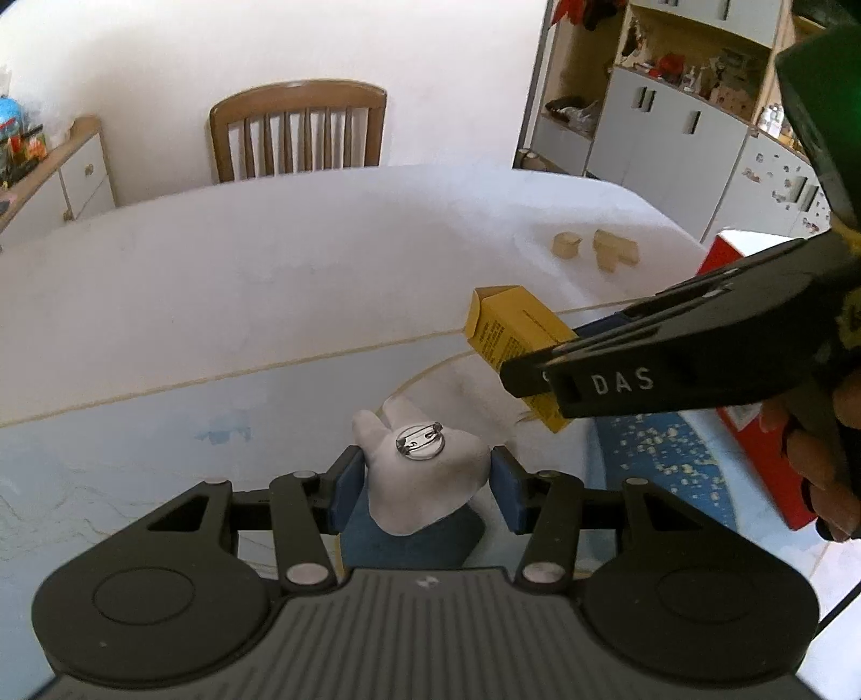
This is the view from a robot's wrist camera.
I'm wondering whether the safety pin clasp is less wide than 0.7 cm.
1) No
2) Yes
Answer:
1
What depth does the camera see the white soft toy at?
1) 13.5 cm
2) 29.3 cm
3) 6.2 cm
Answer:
1
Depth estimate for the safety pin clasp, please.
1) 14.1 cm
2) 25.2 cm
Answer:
1
